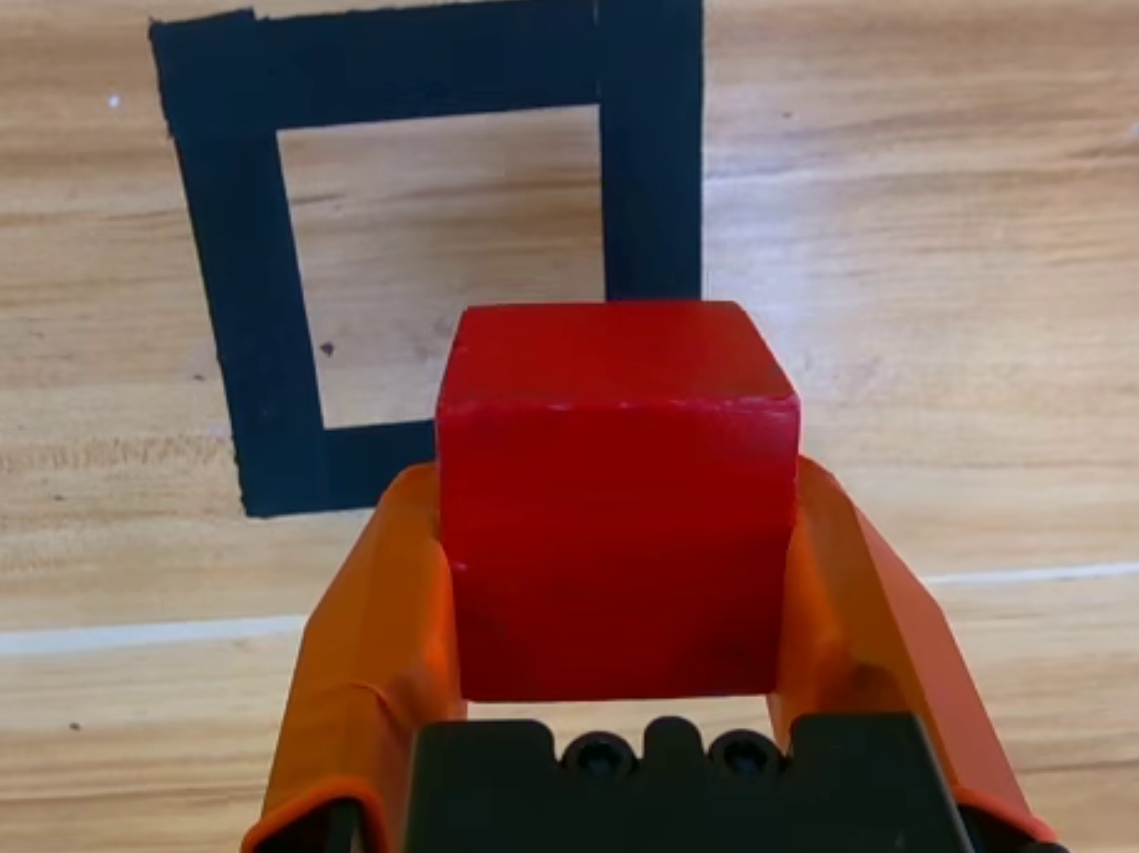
[request] Not the length, the width: how wide is the red cube?
[reply] about 39 mm
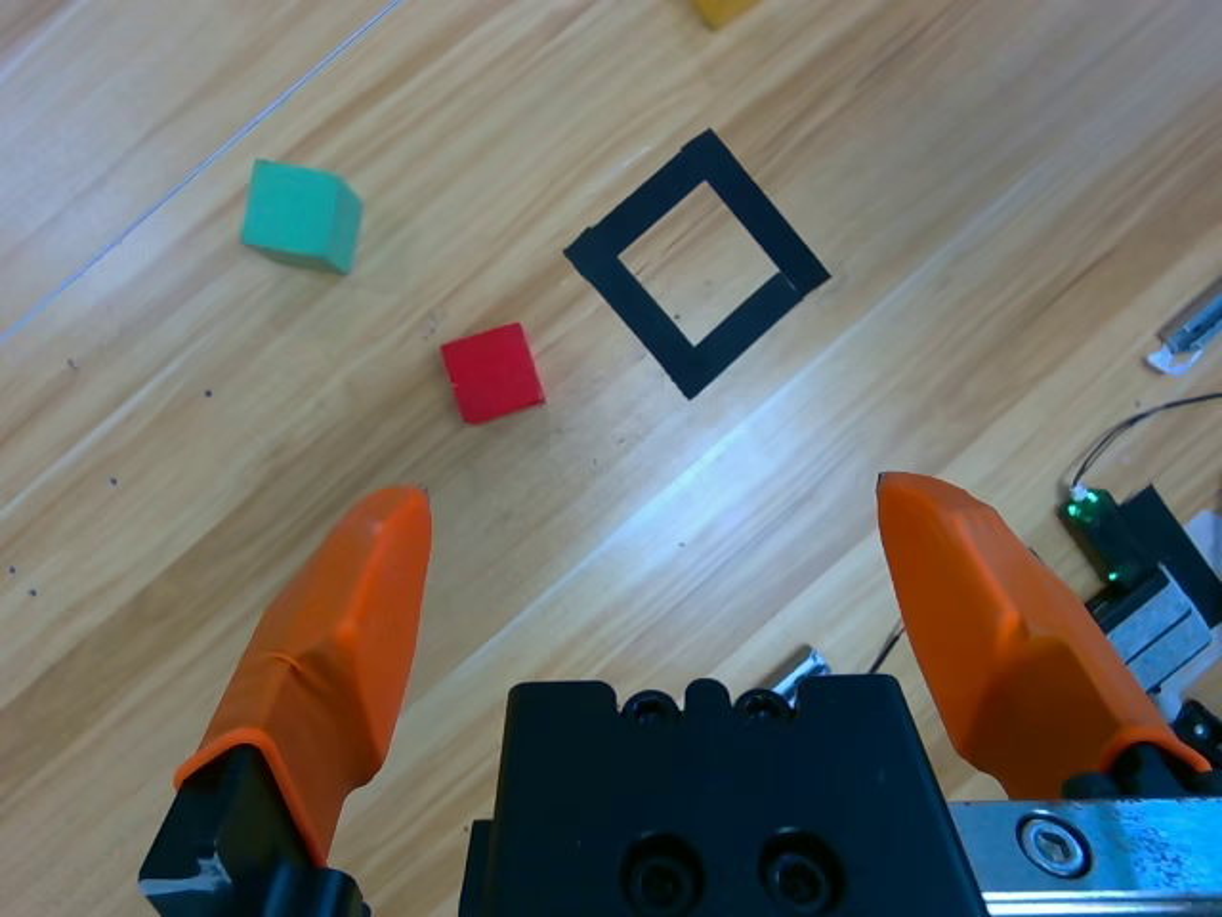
[request] Not the length, the width: how wide is the green cube?
[reply] about 50 mm
